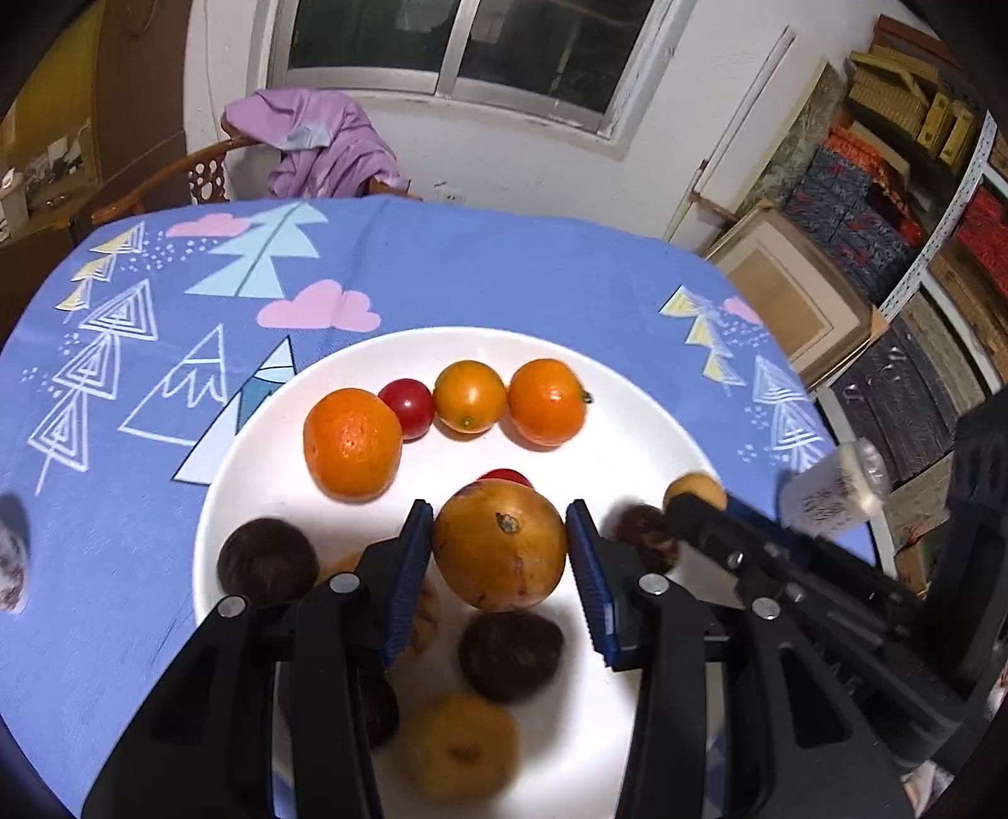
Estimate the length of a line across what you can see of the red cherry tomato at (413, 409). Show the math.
Physical span ≈ 2.8 cm
Opposite edges: (396, 380), (426, 430)
Span in the image = √((426 − 396)² + (430 − 380)²) = 58 px
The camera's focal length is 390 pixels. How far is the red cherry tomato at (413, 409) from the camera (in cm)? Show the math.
Distance from the camera = focal length × physical span / span in the image = 390 × 2.8 / 58 = 18.8 cm
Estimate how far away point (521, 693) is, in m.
0.119
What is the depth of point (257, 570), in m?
0.113
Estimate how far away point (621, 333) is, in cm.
30.6
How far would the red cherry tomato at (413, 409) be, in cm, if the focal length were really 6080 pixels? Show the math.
Distance from the camera = focal length × physical span / span in the image = 6080 × 2.8 / 58 = 293.5 cm
